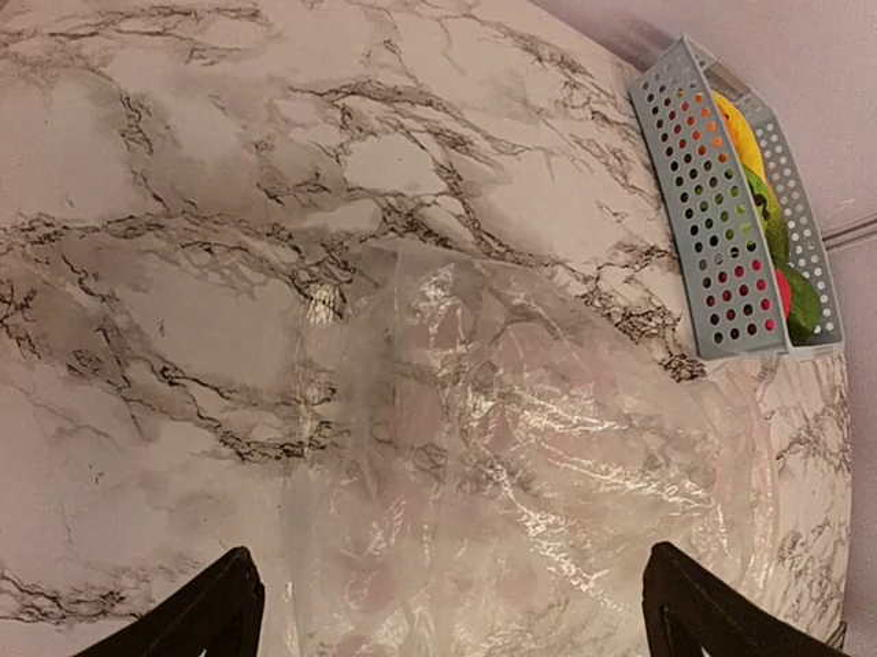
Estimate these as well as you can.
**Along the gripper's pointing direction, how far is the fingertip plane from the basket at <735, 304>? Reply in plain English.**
The remaining forward travel before the fingers are even with the basket at <735, 304> is 224 mm.

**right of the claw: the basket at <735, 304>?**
Yes.

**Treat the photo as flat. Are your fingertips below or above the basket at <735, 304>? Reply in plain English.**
The fingertips appear below the basket at <735, 304> in the photo.

